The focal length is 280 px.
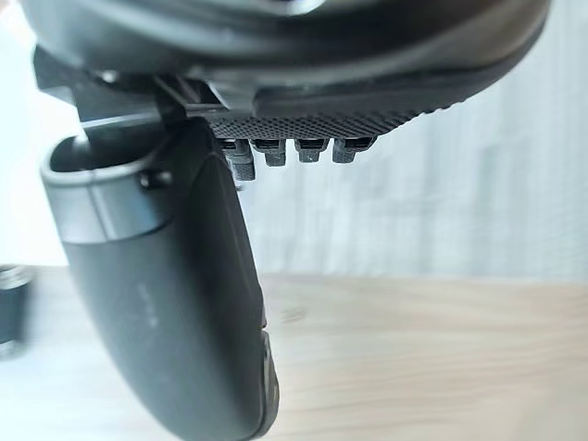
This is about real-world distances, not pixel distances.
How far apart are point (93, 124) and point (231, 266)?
0.120 feet

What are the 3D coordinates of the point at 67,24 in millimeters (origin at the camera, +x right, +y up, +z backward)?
(-35, 31, -44)

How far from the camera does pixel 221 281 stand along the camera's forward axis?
6.1 cm

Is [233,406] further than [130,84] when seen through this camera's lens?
Yes

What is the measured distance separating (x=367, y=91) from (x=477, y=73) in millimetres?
20

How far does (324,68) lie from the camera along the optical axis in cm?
4.8

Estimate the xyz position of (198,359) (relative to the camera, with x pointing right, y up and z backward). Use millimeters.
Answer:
(-21, -31, -63)

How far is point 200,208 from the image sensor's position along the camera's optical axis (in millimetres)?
54

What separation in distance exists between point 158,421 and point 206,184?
61 mm

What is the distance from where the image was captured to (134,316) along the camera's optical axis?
0.181ft

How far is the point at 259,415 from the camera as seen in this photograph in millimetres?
82

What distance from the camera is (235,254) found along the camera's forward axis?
65 millimetres

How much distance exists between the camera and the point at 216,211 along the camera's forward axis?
0.06m

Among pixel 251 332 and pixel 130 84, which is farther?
pixel 251 332

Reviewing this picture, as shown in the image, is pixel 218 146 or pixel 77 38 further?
pixel 218 146

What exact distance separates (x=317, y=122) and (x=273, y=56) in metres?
0.03

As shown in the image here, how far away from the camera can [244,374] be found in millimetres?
73

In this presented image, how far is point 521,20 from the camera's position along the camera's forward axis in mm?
47

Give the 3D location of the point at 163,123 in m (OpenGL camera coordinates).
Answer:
(-0.023, 0.017, -0.049)
